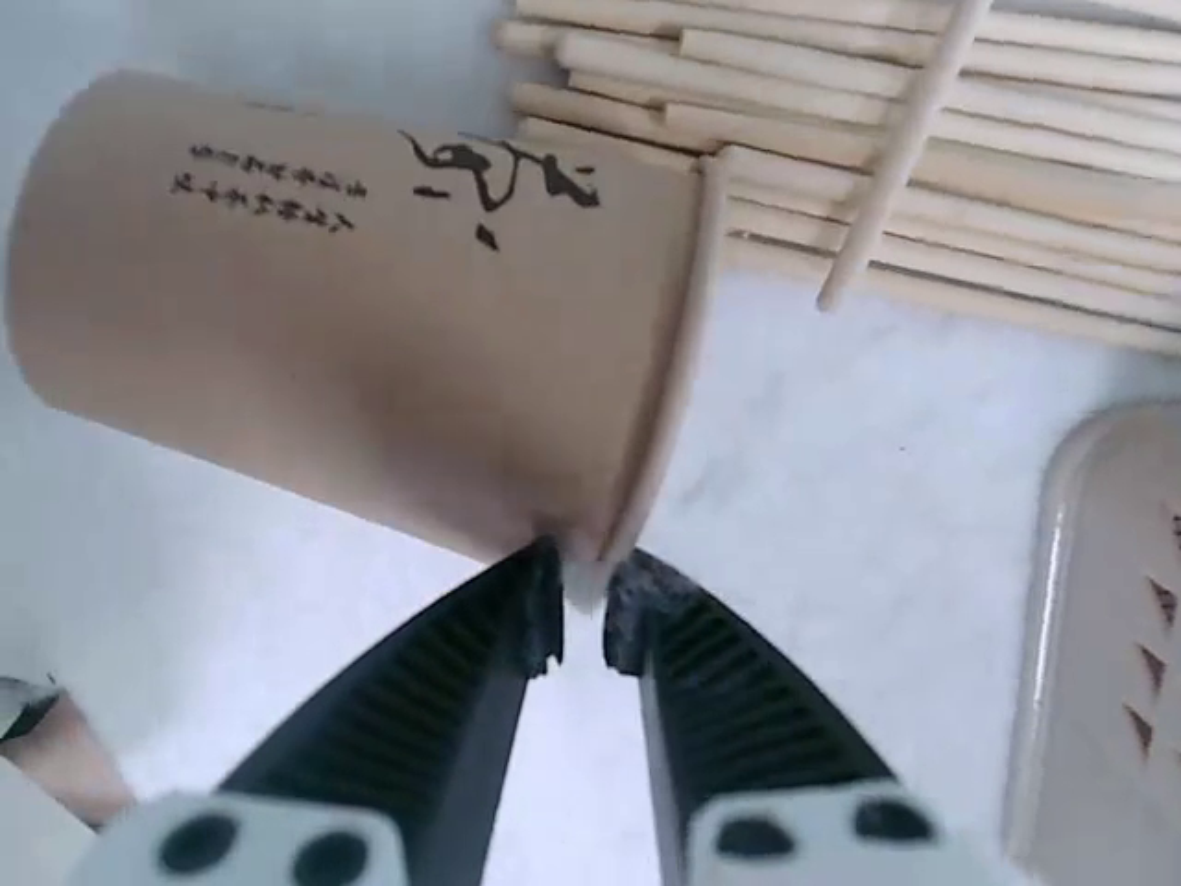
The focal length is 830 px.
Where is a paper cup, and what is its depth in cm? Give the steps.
Pixel: (351, 351)
Endpoints: (324, 501), (380, 125)
Size in pixels = √((380 − 324)² + (501 − 125)²) = 380 px
Actual size ≈ 6.2 cm
Depth = focal length × actual size / size in pixels = 830 × 6.2 / 380 = 13.5 cm
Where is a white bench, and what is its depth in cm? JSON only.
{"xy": [888, 462], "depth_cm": 18.8}
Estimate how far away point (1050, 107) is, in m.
0.160
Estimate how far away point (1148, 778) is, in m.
0.172
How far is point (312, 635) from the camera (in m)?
0.180
